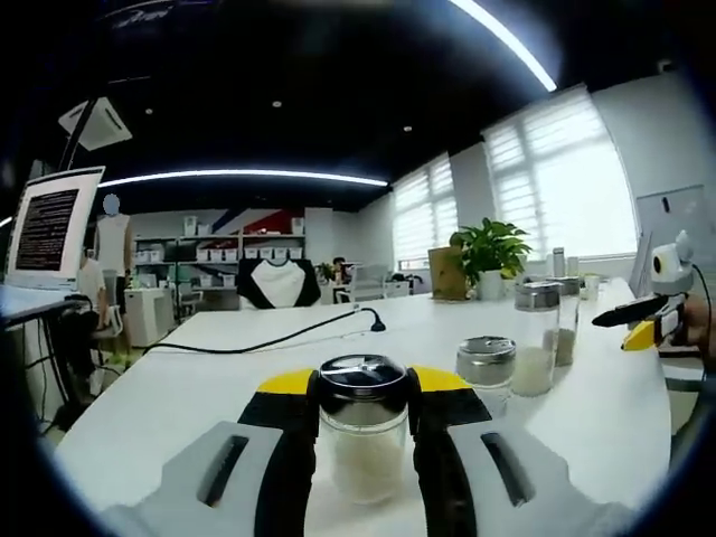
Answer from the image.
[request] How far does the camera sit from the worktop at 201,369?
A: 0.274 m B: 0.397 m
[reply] A
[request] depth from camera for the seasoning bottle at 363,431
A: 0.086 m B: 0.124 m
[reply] A
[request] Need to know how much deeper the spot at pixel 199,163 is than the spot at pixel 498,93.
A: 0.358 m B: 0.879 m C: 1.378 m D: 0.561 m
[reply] B
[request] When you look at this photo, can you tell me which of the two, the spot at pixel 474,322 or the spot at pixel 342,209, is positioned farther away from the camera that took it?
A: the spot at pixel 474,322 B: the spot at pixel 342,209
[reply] B
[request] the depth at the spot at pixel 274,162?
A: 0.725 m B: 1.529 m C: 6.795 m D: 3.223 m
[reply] D
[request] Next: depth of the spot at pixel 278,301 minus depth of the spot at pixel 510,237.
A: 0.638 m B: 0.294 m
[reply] B
